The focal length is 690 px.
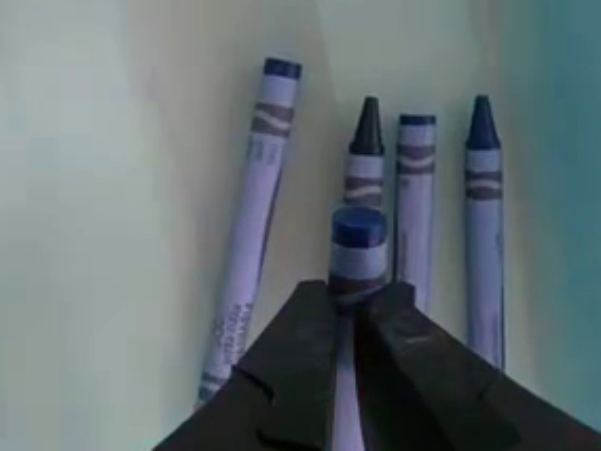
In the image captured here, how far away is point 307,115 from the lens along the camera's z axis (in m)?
0.155

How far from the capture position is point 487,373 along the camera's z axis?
76 millimetres

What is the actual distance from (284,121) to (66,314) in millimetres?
65

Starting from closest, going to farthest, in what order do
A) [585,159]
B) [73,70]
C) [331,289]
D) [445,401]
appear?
1. [445,401]
2. [331,289]
3. [73,70]
4. [585,159]

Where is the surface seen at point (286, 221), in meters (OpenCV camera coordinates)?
(-0.003, -0.001, 0.157)

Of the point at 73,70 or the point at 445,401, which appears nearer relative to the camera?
the point at 445,401

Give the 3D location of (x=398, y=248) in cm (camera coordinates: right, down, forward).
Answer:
(2.3, 0.5, 15.9)

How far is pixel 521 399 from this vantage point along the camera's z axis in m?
0.071

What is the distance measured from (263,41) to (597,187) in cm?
8.8

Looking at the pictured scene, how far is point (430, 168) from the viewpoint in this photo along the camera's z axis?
15.6 centimetres

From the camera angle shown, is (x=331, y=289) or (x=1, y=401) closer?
(x=331, y=289)

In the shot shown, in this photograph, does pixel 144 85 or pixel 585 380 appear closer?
pixel 144 85

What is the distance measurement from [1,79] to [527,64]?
11.9 cm

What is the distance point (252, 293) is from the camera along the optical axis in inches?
6.09

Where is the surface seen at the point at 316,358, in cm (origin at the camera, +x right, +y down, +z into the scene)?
(0.2, 1.5, 7.8)

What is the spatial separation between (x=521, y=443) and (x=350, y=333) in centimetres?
4.2

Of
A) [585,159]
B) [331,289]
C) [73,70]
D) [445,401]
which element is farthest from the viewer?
[585,159]

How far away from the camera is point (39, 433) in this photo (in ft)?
0.518

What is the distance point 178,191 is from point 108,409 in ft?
0.175

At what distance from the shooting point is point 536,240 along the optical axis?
169 mm

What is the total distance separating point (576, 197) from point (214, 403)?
0.420ft

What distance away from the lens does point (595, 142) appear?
0.546 feet

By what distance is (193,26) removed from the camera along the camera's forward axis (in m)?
0.149
